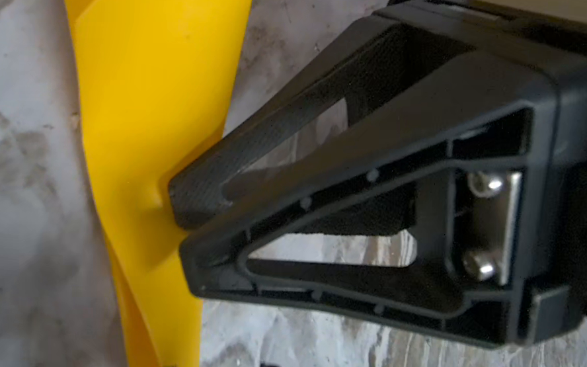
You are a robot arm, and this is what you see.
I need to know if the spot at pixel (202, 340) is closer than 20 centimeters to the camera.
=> Yes.
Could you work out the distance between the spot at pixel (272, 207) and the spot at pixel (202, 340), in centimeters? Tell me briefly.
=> Roughly 5.5 centimeters.
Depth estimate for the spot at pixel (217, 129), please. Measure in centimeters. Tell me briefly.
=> Roughly 13.0 centimeters.
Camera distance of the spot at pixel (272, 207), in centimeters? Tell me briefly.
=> I'd estimate 9.9 centimeters.
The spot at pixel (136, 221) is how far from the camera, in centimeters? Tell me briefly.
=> Roughly 11.7 centimeters from the viewpoint.
